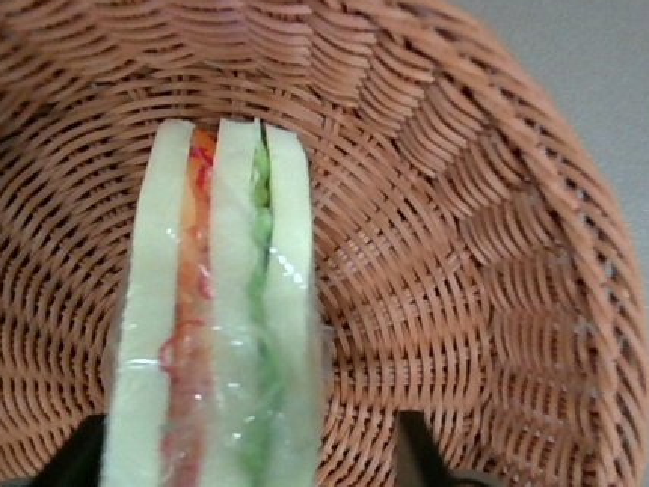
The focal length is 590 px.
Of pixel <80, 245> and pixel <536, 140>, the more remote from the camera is pixel <80, 245>.
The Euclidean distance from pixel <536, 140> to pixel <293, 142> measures 7.0cm.
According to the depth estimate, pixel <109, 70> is 19.5cm from the camera.
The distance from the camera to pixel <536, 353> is 19.5cm.
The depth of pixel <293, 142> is 17.9cm.
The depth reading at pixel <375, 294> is 21.4cm.
